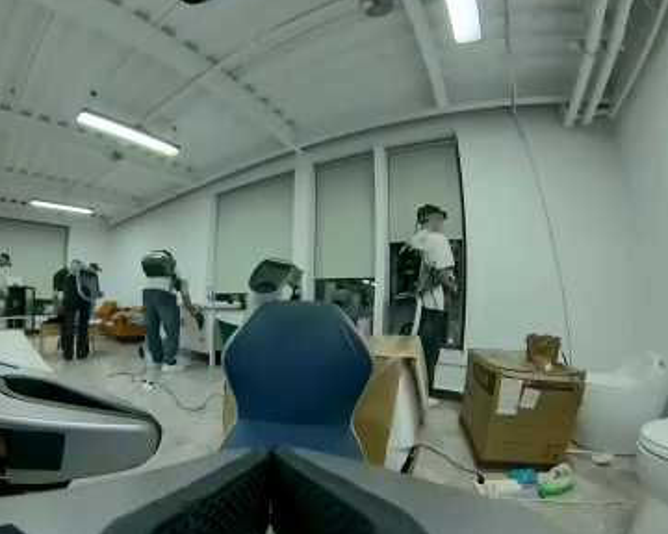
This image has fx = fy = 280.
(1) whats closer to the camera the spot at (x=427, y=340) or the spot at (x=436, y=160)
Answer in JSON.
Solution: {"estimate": "spot at (x=427, y=340)"}
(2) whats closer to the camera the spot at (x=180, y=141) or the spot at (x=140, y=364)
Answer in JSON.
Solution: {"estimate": "spot at (x=140, y=364)"}
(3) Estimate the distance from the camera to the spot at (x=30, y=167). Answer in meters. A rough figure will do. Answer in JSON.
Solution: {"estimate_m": 2.8}
